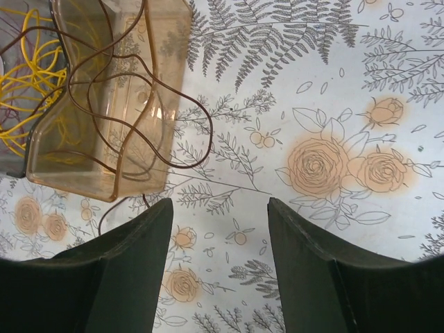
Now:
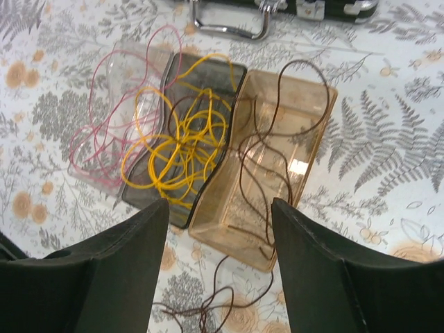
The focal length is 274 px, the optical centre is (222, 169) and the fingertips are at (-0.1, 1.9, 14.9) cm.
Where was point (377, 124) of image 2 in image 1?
[247, 2]
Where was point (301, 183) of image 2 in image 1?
[177, 100]
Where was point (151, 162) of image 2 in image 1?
out of view
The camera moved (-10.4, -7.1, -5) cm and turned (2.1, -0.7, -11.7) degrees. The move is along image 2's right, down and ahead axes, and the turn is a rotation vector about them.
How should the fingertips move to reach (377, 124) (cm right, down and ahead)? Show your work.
Match in image 1: (247, 2)
Lens distortion: small
With the camera's turn undone = (247, 2) rotated by (-2.1, 0.7, 11.7) degrees = (282, 24)
Parallax in y = 24 − 124 = -100 px
Pixels from centre = 24 − 169 = -145 px
Depth = (focal length × move down − pixels from centre × move ahead) / parallax = (274 × (-7.1) − (-145) × (-5)) / (-100) = (-1945.4 − 725) / (-100) = -2670.4 / (-100) = 26.7 cm
Right of the camera ≈ 15.2 cm
Down from the camera ≈ -4.5 cm
Offset = (right, down, depth) − fingertips = (15.2, -4.5, 26.7) − (-0.1, 1.9, 14.9) = (15.3, -6.4, 11.8) cm
Between the fingers? no
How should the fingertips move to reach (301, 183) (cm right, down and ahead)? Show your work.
Match in image 1: (177, 100)
Lens distortion: small
With the camera's turn undone = (177, 100) rotated by (-2.1, 0.7, 11.7) degrees = (195, 103)
Parallax in x = 195 − 301 = -106 px
Pixels from centre = 195 − 222 = -27 px
Depth = (focal length × move right − pixels from centre × move ahead) / parallax = (274 × (-10.4) − (-27) × (-5)) / (-106) = (-2849.6 − 135) / (-106) = -2984.6 / (-106) = 28.2 cm
Right of the camera = (x − centre x) × depth / focal length = (301 − 222) × 28.2 / 274 = 8.1 cm
Down from the camera = (y − centre y) × depth / focal length = (183 − 169) × 28.2 / 274 = 1.4 cm
Offset = (right, down, depth) − fingertips = (8.1, 1.4, 28.2) − (-0.1, 1.9, 14.9) = (8.2, -0.5, 13.3) cm
Between the fingers? no
